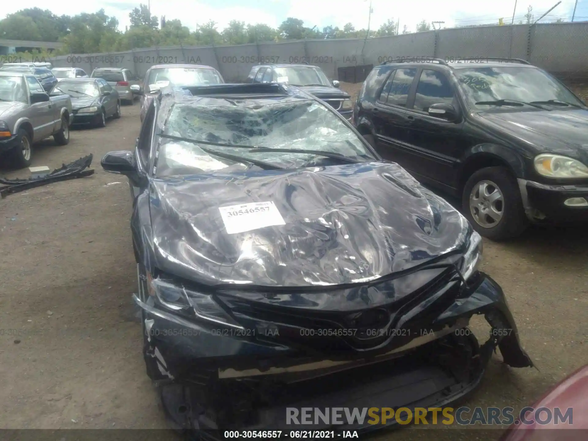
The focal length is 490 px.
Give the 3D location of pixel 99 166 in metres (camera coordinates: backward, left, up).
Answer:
(-8.93, 3.55, 0.98)

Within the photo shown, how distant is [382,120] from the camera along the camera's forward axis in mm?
6797

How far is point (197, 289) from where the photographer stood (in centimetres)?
227

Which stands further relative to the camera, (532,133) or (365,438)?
(532,133)

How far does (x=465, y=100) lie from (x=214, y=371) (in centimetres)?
452

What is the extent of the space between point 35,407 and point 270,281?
169 centimetres

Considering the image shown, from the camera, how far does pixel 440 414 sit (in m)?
2.60

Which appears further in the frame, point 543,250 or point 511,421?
point 543,250

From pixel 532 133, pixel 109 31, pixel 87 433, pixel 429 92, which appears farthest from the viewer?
pixel 109 31

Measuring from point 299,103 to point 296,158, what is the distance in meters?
0.83

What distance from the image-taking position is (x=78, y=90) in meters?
14.4

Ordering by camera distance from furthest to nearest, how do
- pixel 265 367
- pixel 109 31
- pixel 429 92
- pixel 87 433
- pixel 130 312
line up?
pixel 109 31 → pixel 429 92 → pixel 130 312 → pixel 87 433 → pixel 265 367

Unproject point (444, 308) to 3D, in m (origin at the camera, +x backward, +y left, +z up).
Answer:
(-2.41, -0.74, -0.43)

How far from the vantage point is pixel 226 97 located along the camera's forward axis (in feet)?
14.1

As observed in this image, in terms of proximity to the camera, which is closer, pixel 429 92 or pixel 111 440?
pixel 111 440

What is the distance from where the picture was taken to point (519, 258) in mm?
4723

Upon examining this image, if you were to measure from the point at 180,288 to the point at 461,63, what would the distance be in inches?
202

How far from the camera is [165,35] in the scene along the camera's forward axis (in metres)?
50.1

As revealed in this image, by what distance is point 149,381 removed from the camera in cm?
303

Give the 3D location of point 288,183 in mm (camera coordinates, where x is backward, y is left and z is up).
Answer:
(-3092, 32, 234)

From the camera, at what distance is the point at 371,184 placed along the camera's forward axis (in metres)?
3.14

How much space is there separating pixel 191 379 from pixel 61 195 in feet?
19.2

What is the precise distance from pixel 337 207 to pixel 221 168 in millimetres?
1030
